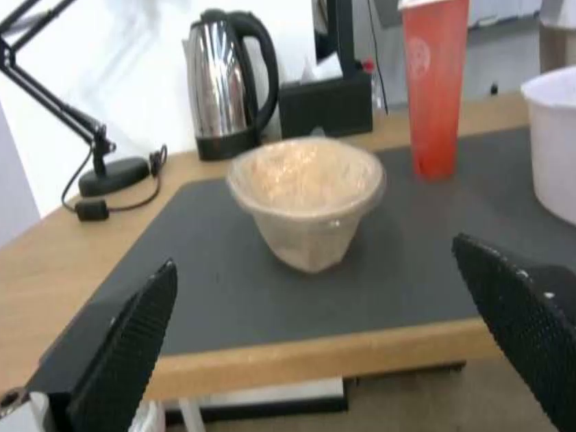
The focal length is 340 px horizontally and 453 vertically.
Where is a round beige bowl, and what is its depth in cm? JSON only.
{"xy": [306, 196], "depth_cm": 43.1}
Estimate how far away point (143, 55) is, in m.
0.87
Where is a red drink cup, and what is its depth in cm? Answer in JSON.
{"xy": [435, 79], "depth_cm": 43.2}
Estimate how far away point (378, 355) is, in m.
0.26
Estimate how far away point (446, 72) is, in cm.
41.9
